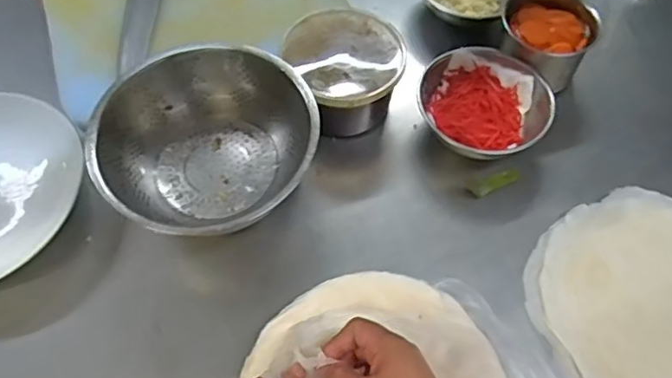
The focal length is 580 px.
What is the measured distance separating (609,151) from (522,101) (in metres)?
0.130

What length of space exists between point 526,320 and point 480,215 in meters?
0.127

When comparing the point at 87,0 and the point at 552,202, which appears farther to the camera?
the point at 87,0

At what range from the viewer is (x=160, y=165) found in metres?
0.663

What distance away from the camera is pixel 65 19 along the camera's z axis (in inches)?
30.59

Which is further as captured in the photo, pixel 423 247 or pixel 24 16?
pixel 24 16

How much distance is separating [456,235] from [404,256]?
2.57 inches

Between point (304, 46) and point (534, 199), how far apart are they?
32.7 centimetres

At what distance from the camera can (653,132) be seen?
2.418 feet

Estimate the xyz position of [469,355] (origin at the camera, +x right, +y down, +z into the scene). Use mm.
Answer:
(124, 153, 538)

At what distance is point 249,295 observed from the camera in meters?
0.629

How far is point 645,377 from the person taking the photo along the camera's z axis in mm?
564

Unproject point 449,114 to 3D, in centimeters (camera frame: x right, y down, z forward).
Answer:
(13.9, -9.0, 71.0)

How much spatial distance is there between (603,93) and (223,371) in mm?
576

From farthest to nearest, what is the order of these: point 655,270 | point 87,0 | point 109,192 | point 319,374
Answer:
point 87,0, point 655,270, point 109,192, point 319,374

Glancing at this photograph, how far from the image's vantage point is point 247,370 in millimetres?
549

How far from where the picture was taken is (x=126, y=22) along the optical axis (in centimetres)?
77.7

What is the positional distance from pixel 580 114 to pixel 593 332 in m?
0.284

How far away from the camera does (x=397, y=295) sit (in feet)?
1.867

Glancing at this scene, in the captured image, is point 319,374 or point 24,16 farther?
point 24,16

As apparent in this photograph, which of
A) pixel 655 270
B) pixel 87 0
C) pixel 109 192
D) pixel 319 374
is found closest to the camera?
pixel 319 374

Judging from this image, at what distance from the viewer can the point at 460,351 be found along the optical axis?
53.9 cm

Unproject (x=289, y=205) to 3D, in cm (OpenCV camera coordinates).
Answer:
(-5.4, 2.0, 68.2)
